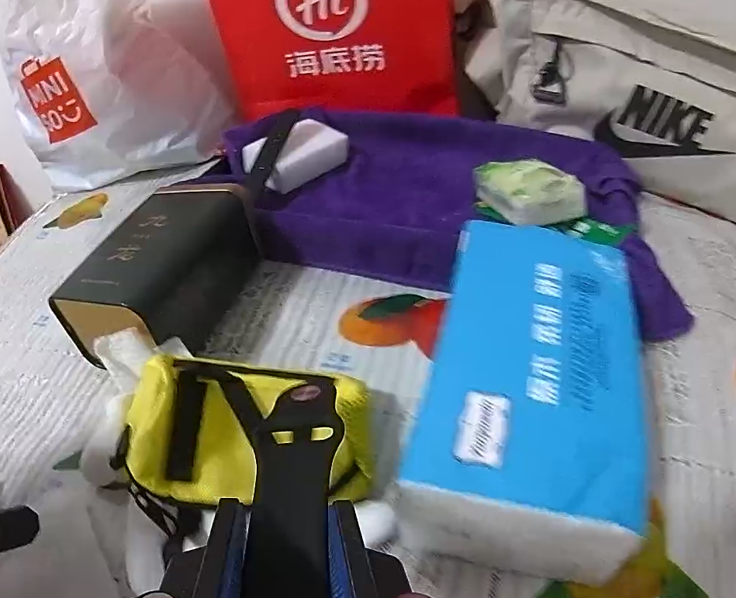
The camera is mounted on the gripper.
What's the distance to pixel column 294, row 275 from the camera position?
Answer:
12.5in.
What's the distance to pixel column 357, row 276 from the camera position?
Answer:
12.3in.
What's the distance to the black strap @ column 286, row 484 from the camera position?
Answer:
4.5in.
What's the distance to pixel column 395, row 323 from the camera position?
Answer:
10.9in.
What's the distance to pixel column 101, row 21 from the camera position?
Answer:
13.7in.
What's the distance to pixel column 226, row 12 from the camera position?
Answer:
16.2in.
